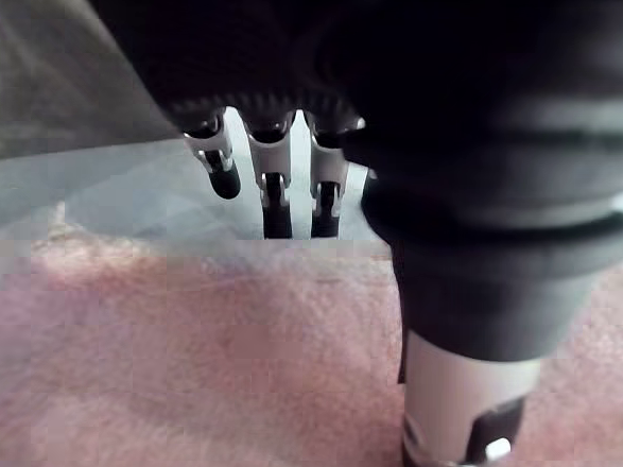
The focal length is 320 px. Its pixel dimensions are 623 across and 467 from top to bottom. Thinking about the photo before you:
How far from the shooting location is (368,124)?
0.235 feet

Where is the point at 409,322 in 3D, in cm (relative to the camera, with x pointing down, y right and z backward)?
(2.3, 2.5, -8.2)

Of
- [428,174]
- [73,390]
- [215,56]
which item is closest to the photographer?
[428,174]

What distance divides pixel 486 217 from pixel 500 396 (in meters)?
0.05

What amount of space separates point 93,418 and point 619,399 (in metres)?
0.19

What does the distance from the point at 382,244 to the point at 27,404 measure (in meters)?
0.15

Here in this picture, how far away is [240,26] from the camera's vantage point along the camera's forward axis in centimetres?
7.5

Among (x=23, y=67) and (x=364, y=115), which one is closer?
(x=364, y=115)

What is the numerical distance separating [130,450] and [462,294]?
0.12 meters

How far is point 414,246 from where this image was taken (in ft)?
0.22

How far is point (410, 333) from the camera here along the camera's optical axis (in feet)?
0.27

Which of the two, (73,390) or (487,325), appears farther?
(73,390)

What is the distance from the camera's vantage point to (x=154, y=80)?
87 mm

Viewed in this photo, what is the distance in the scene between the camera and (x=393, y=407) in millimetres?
106

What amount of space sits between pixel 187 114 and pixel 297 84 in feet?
0.11

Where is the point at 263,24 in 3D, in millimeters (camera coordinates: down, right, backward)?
(-47, -11, -75)

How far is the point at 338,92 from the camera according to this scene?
7.7 cm

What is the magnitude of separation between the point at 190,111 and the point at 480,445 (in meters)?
0.12

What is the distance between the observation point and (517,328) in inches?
2.50

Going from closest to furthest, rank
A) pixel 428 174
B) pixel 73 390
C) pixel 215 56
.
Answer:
pixel 428 174, pixel 215 56, pixel 73 390

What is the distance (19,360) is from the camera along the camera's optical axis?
133 millimetres

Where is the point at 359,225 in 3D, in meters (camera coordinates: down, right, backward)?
(-0.003, 0.019, -0.130)
